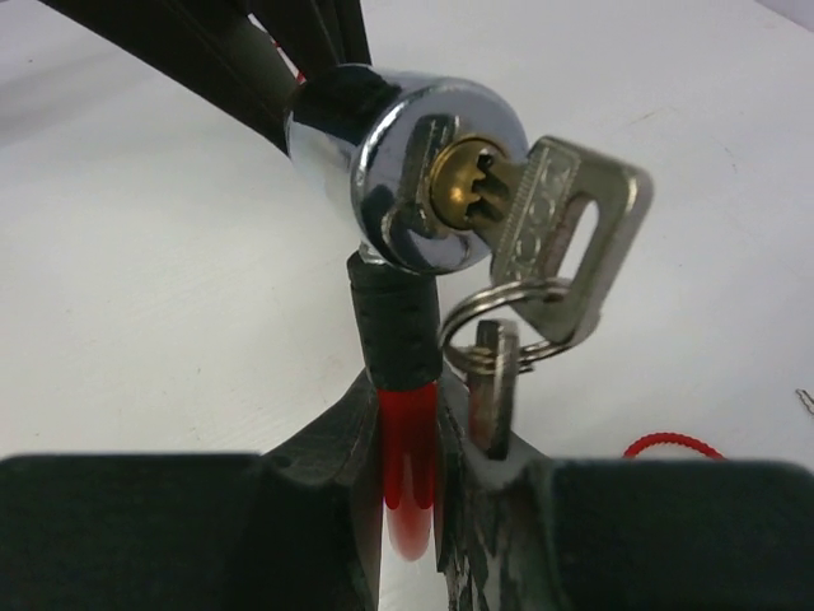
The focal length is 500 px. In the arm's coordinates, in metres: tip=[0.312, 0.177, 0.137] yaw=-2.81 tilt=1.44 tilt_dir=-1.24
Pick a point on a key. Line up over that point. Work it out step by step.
Key: pixel (490, 387)
Spot straight below the gripper: (409, 373)
Gap right in the picture ≈ 0.018 m
Gap up in the picture ≈ -0.031 m
Picture right, in the arm's axes = (cos(yaw), sin(yaw)) = (cos(-2.81), sin(-2.81)) = (-0.946, -0.326)
Picture up, in the arm's axes = (-sin(yaw), cos(yaw)) = (0.326, -0.946)
Move = gap right × picture right + gap up × picture up = 0.018 × (-0.946, -0.326) + (-0.031) × (0.326, -0.946) = (-0.027, 0.023) m
Target = tip + move = (0.312, 0.177) + (-0.027, 0.023) = (0.285, 0.200) m
Distance to move = √((-0.027)² + 0.023²) = 0.035 m
Already lined up (within 0.02 m)? 0.035 ≥ 0.02, so no
